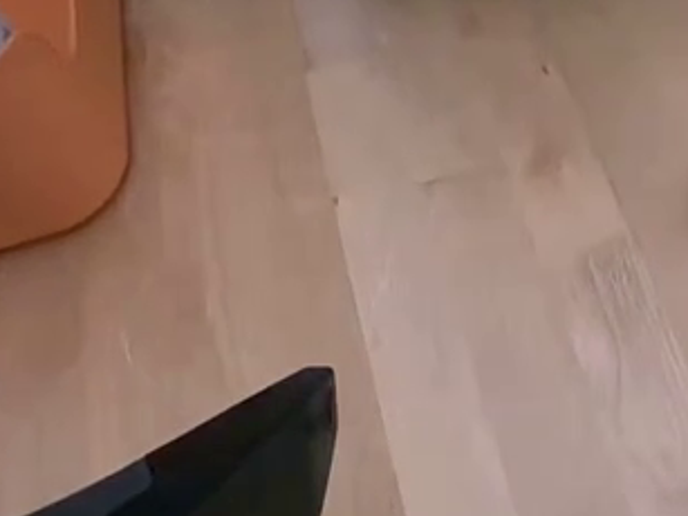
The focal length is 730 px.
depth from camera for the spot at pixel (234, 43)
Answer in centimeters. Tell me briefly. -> Along the camera's viewing axis, the spot at pixel (234, 43) is 46.7cm out.
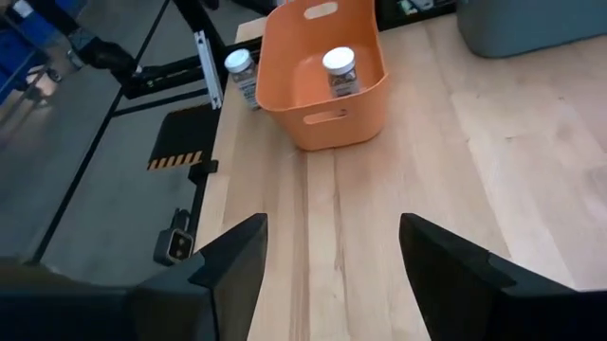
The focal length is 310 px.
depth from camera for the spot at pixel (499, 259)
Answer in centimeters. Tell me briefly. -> Along the camera's viewing axis, the spot at pixel (499, 259) is 6.9cm out.
